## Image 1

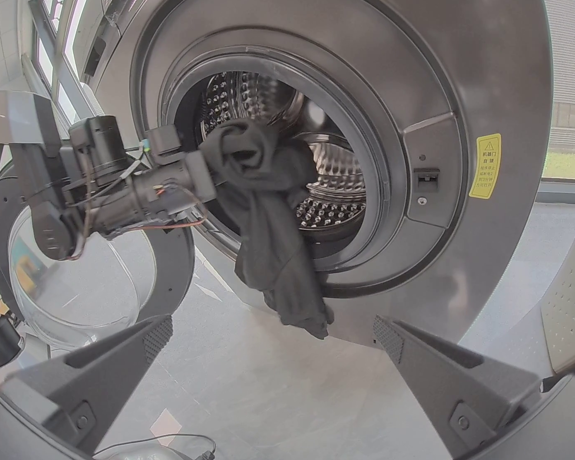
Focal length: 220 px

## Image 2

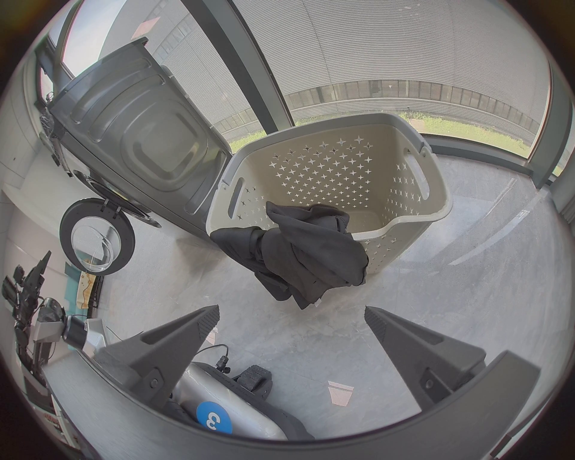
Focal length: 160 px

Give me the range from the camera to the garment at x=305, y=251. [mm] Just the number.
189
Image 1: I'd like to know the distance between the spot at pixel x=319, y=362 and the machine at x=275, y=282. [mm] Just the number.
346
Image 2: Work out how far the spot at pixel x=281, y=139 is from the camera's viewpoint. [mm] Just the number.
339
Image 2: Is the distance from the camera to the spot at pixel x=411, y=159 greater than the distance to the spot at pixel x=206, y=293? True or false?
False
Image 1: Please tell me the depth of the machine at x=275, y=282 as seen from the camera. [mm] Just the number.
312
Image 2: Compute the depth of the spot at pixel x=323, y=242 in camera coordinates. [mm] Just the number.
181
